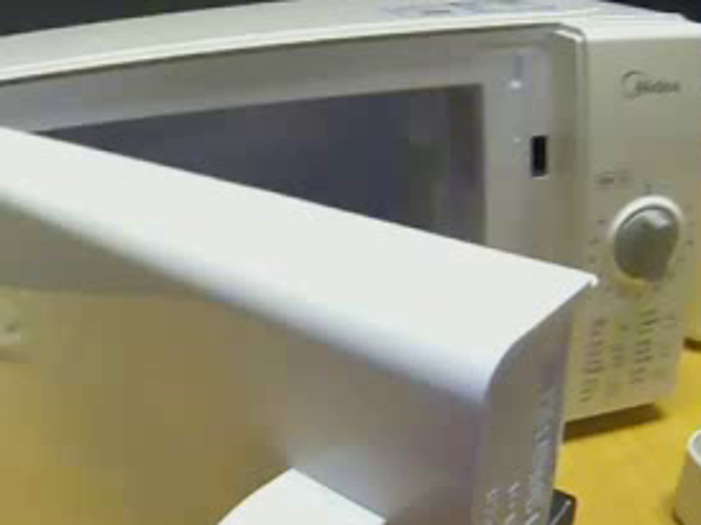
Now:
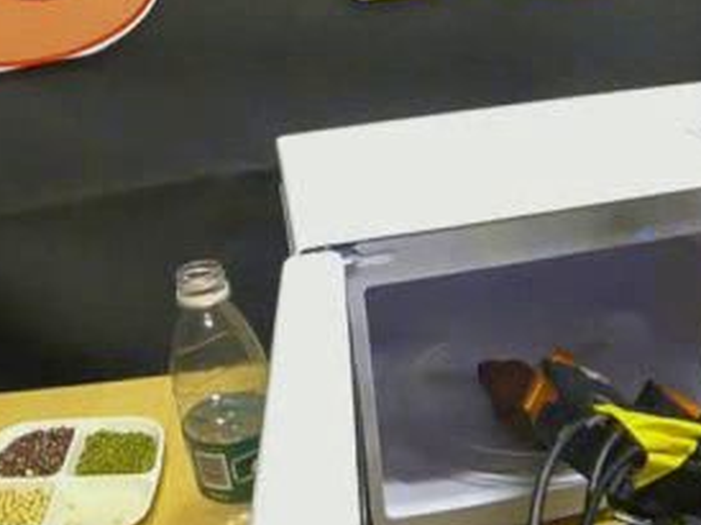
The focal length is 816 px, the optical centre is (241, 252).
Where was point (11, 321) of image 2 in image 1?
out of view
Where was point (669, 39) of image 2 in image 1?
out of view
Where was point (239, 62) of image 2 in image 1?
out of view
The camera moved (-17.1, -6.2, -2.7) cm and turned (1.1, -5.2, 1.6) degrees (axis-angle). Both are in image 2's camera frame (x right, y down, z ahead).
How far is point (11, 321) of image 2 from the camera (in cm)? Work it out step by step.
Same point in image 1: out of view, so can't triangulate
Estimated depth ≈ 77.2 cm
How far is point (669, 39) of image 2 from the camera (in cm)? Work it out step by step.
Same point in image 1: out of view, so can't triangulate
Estimated depth ≈ 76.8 cm
